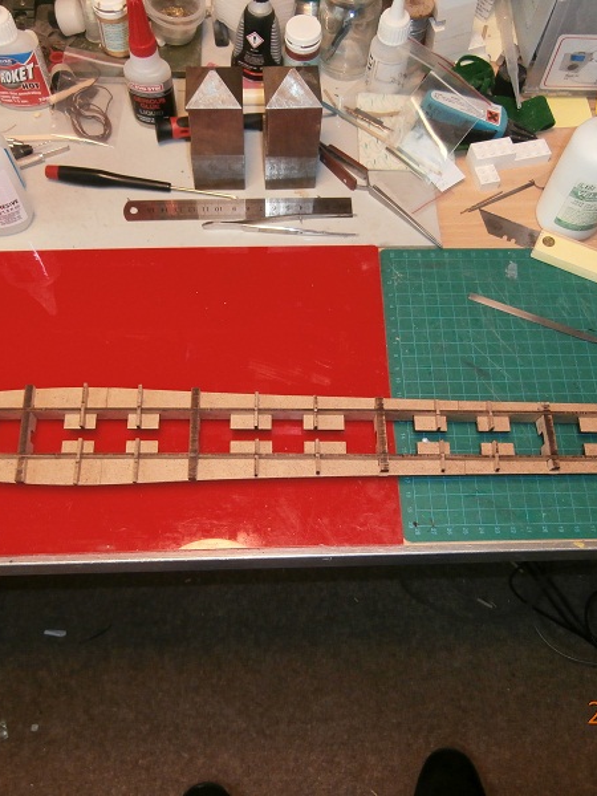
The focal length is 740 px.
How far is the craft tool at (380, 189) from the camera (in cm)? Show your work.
Edges: (319, 155), (438, 236)
Physical size across the view ≈ 10.7 cm
Size in the image = √((438 − 319)² + (236 − 155)²) = 144 px
Depth = focal length × physical size / size in the image = 740 × 10.7 / 144 = 55.0 cm
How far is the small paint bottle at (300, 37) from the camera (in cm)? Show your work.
Edges: (302, 14), (302, 66)
Physical size across the view ≈ 4.2 cm
Size in the image = 66 − 14 = 52 px
Depth = focal length × physical size / size in the image = 740 × 4.2 / 52 = 59.8 cm
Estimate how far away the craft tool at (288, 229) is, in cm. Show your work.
Edges: (204, 223), (357, 234)
Physical size across the view ≈ 11.5 cm
Size in the image = √((357 − 204)² + (234 − 223)²) = 153 px
Depth = focal length × physical size / size in the image = 740 × 11.5 / 153 = 55.6 cm
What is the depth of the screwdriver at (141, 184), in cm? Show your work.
Edges: (44, 172), (234, 196)
Physical size across the view ≈ 14.3 cm
Size in the image = √((234 − 44)² + (196 − 172)²) = 192 px
Depth = focal length × physical size / size in the image = 740 × 14.3 / 192 = 55.1 cm
